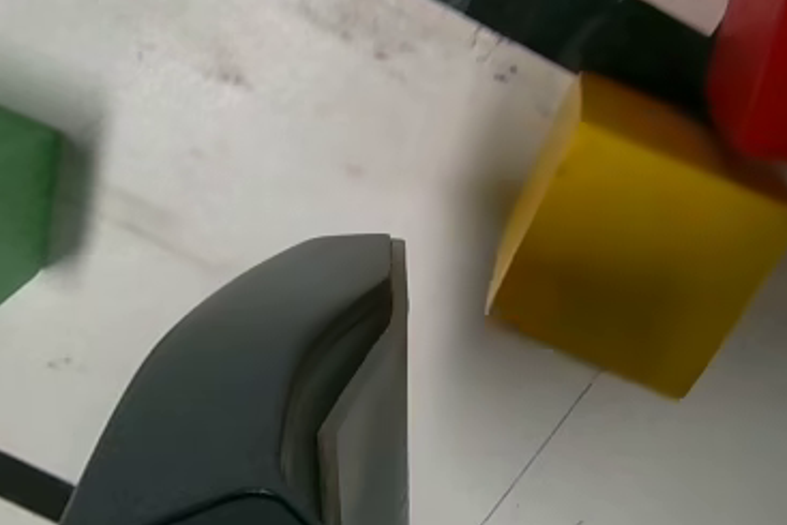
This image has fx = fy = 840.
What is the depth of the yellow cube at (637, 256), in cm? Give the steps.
Actual size ≈ 4.7 cm
Opposite edges: (586, 361), (701, 127)
Size in the image = √((701 - 586)² + (361 - 127)²) = 261 px
Distance from the camera = focal length × actual size / size in the image = 840 × 4.7 / 261 = 15.1 cm
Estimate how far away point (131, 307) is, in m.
0.215
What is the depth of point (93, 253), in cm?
20.9
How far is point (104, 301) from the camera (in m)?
0.216
